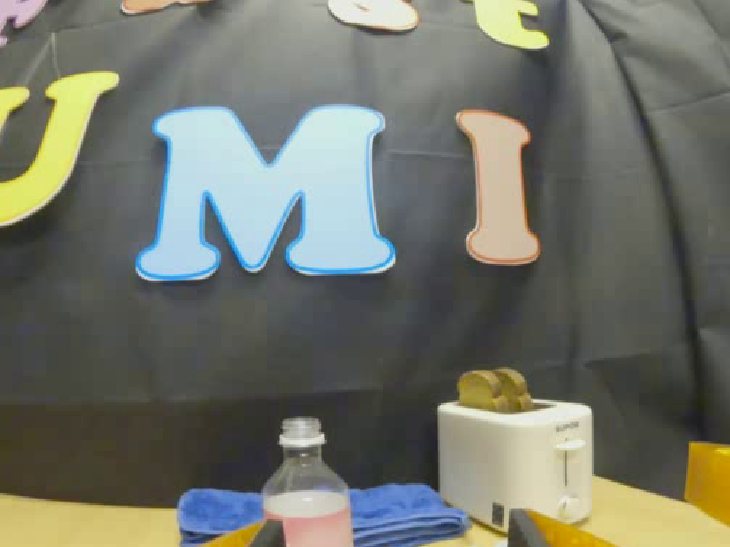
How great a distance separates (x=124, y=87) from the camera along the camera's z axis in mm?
715

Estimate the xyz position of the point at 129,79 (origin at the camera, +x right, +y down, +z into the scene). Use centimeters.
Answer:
(-43.8, -42.7, 72.3)

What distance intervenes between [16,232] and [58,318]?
0.198 metres

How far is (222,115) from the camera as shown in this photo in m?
0.715

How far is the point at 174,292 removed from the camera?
2.101 ft

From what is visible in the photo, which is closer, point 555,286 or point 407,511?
point 407,511

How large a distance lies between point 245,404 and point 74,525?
0.346m

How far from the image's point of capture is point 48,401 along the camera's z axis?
0.573m

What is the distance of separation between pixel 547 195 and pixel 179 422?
0.740m

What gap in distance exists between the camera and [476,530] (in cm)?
51.3

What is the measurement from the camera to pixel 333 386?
644 millimetres

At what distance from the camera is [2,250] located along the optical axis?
0.611 metres

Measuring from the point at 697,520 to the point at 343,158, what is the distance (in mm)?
793

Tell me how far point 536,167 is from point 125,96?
0.760 m

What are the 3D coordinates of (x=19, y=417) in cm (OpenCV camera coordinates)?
(-55.9, 23.7, 55.8)

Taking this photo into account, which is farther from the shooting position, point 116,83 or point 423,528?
point 116,83

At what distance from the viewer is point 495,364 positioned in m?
0.688

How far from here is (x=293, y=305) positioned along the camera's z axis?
26.10 inches

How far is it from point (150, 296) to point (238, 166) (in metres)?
0.264

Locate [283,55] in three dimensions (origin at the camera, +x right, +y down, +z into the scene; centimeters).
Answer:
(-15.4, -46.8, 77.6)

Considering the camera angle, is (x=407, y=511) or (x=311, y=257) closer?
(x=407, y=511)
